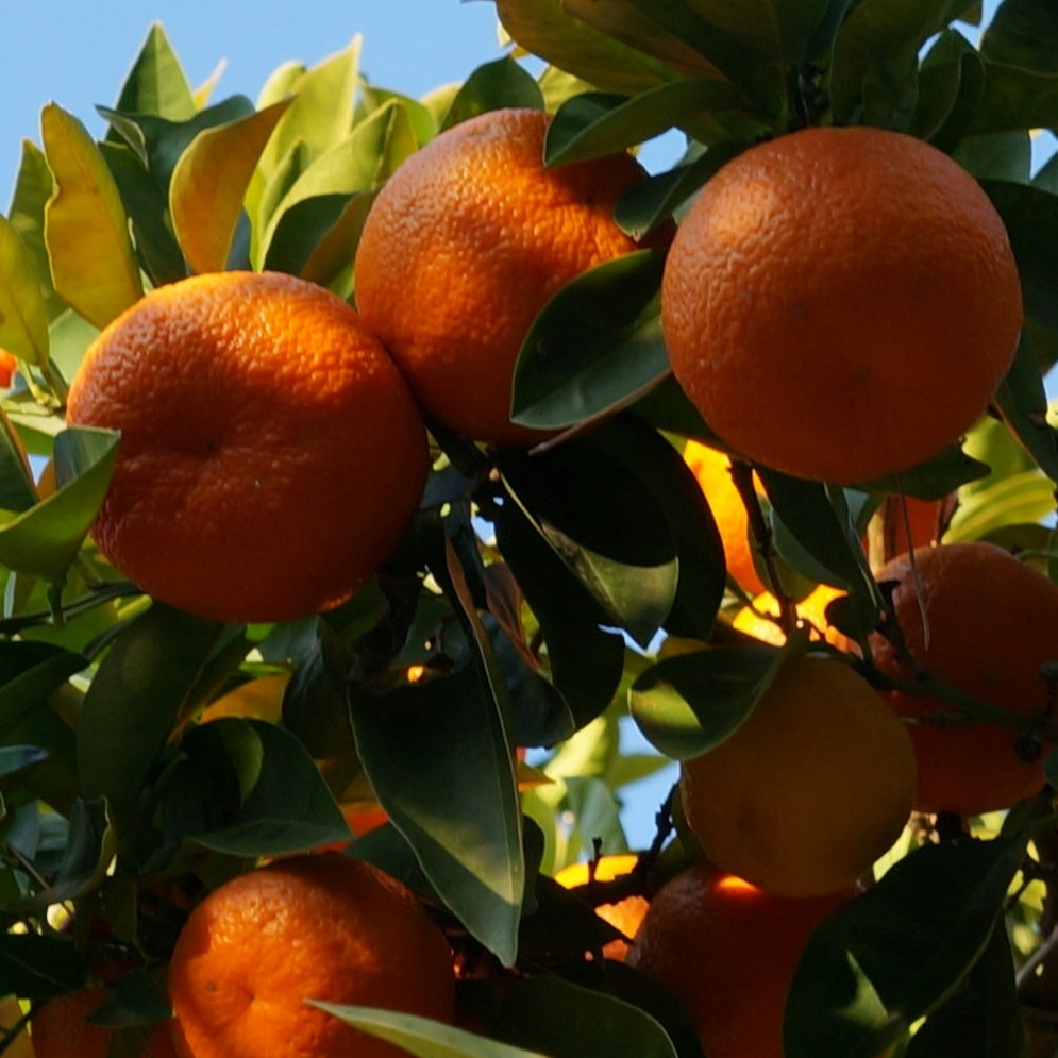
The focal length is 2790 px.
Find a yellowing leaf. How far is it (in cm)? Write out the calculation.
Position in the image: (85, 224)
Edge pixels: (53, 103), (108, 322)
Span in the image = √((108 − 53)² + (322 − 103)²) = 226 px
Physical span ≈ 5.3 cm
Distance from the camera = focal length × physical span ÷ span in the image = 2790 × 5.3 ÷ 226 = 65.4 cm
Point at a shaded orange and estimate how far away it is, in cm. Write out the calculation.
Position in the image: (840, 303)
Edge pixels: (681, 380), (1003, 227)
Span in the image = √((1003 − 681)² + (380 − 227)²) = 357 px
Physical span ≈ 6.9 cm
Distance from the camera = focal length × physical span ÷ span in the image = 2790 × 6.9 ÷ 357 = 53.9 cm
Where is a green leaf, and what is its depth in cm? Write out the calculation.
Position in the image: (450, 793)
Edge pixels: (412, 685), (509, 963)
Span in the image = √((509 − 412)² + (963 − 685)²) = 294 px
Physical span ≈ 6.1 cm
Distance from the camera = focal length × physical span ÷ span in the image = 2790 × 6.1 ÷ 294 = 57.9 cm
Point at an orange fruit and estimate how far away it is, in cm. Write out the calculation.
Position in the image: (250, 444)
Edge pixels: (164, 288), (333, 604)
Span in the image = √((333 − 164)² + (604 − 288)²) = 358 px
Physical span ≈ 7.6 cm
Distance from the camera = focal length × physical span ÷ span in the image = 2790 × 7.6 ÷ 358 = 59.2 cm
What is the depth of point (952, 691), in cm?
63.7
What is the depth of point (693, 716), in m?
0.605
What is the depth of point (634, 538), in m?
0.613
